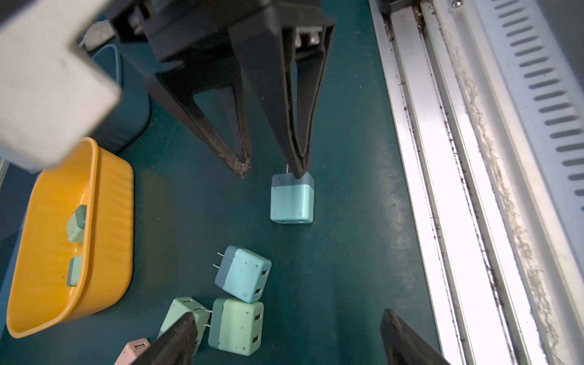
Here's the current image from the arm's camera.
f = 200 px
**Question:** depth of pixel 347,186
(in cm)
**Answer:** Pixel 347,186 is at a depth of 20.5 cm.

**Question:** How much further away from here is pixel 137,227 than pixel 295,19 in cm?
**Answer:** Relative to pixel 295,19, pixel 137,227 is further back by 21.7 cm.

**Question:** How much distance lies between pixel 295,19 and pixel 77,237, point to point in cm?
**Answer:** Measured point to point, pixel 295,19 and pixel 77,237 are 42.0 cm apart.

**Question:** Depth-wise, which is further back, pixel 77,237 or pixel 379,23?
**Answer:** Depth comparison of pixel 77,237 and pixel 379,23: the farther is pixel 77,237.

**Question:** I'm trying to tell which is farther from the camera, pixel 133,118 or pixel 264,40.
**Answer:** Of pixel 133,118 and pixel 264,40, the one with the larger depth is pixel 133,118.

